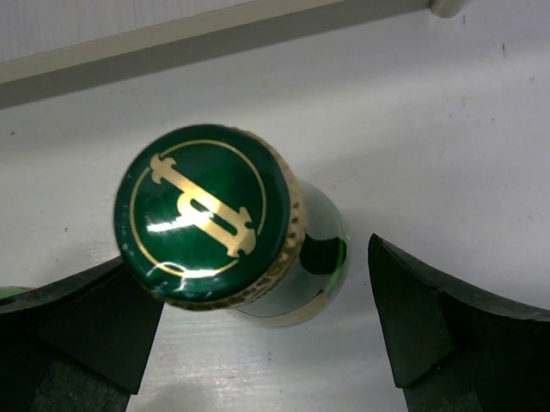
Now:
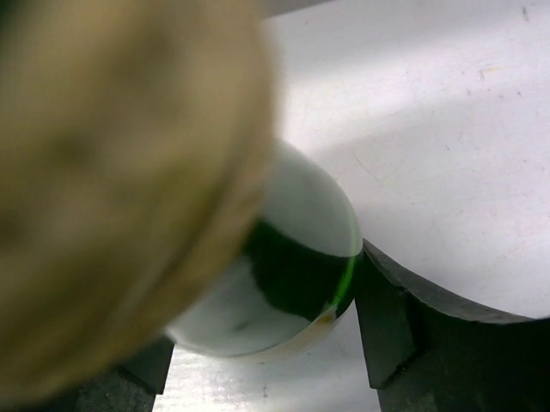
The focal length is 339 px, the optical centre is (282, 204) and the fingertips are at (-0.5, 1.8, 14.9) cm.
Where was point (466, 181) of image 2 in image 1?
[443, 192]
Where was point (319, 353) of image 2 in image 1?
[314, 328]
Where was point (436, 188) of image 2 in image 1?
[418, 197]
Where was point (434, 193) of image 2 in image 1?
[416, 201]
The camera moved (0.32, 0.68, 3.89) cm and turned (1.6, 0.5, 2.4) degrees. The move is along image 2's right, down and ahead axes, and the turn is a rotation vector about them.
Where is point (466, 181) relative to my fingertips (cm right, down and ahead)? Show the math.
Match in image 1: (443, 192)
Lens distortion: small
Corrected for the turn = (443, 192) rotated by (-1.6, -0.5, -2.4) degrees = (439, 195)
Shift in x = 439 - 466 = -27 px
Pixels from centre = 439 - 282 = 157 px
Depth = (focal length · move right - pixels from centre · move ahead) / shift = (339 · 0.32 - 157 · 3.89) / (-27) = (108.48 - 610.73) / (-27) = -502.25 / (-27) = 18.6 cm
Right of the camera = (x - centre x) · depth / focal length = (466 - 282) · 18.6 / 339 = 10.1 cm
Down from the camera = (y - centre y) · depth / focal length = (181 - 204) · 18.6 / 339 = -1.3 cm
From the fingertips = (right, down, depth) - fingertips = (10.1, -1.3, 18.6) - (-0.5, 1.8, 14.9) = (10.6, -3.1, 3.7) cm
Between the fingers? no
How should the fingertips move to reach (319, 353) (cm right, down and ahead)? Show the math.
Match in image 1: (314, 328)
Lens distortion: small
Corrected for the turn = (314, 328) rotated by (-1.6, -0.5, -2.4) degrees = (317, 337)
Shift in y = 337 - 353 = -16 px
Pixels from centre = 337 - 204 = 133 px
Depth = (focal length · move down - pixels from centre · move ahead) / shift = (339 · 0.68 - 133 · 3.89) / (-16) = (230.52 - 517.37) / (-16) = -286.85 / (-16) = 17.9 cm
Right of the camera = (x - centre x) · depth / focal length = (319 - 282) · 17.9 / 339 = 2.0 cm
Down from the camera = (y - centre y) · depth / focal length = (353 - 204) · 17.9 / 339 = 7.9 cm
From the fingertips = (right, down, depth) - fingertips = (2.0, 7.9, 17.9) - (-0.5, 1.8, 14.9) = (2.5, 6.1, 3.0) cm
Between the fingers? no
